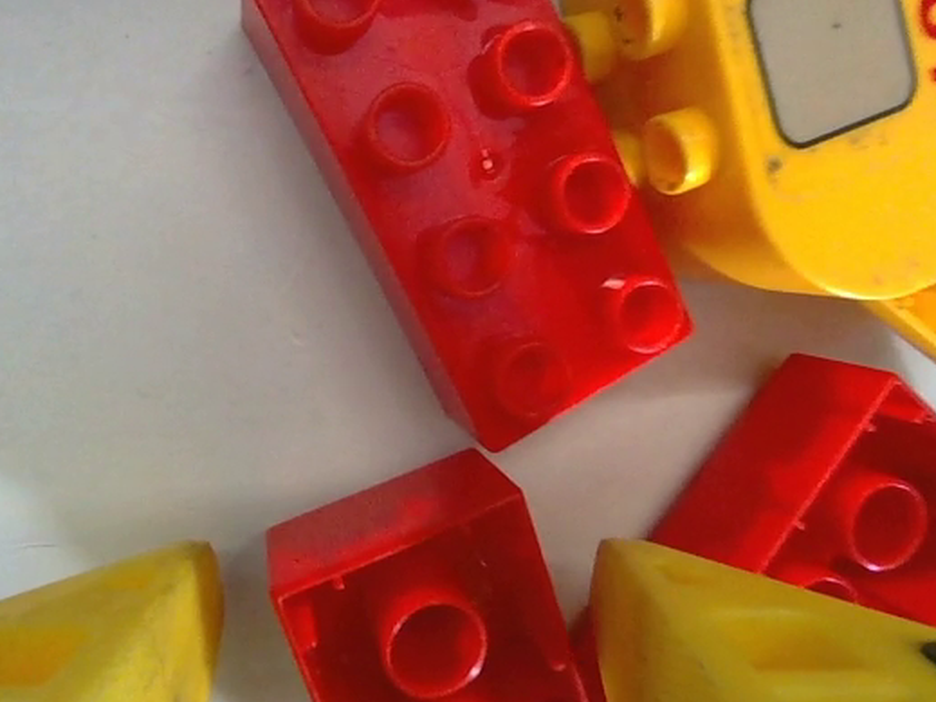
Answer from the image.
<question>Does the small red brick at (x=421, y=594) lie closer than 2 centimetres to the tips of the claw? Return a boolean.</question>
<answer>true</answer>
